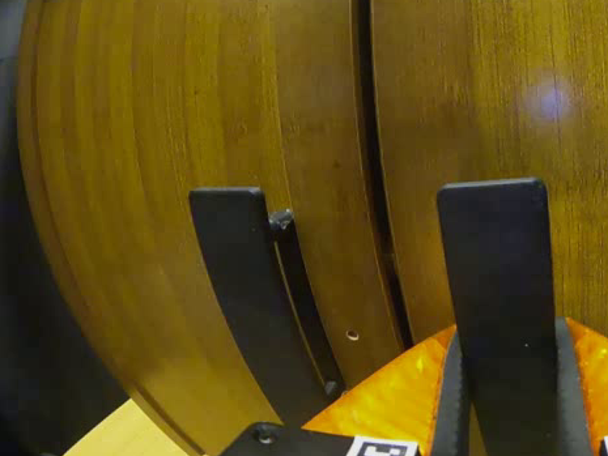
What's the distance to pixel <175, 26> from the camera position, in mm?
Approx. 174 mm.

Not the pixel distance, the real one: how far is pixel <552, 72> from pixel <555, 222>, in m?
Approx. 0.062 m.

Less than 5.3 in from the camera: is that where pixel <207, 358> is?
No.

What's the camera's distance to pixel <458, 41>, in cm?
Approx. 12.1 cm.

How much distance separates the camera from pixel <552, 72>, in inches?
Approx. 4.3 in.

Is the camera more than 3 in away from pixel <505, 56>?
Yes.

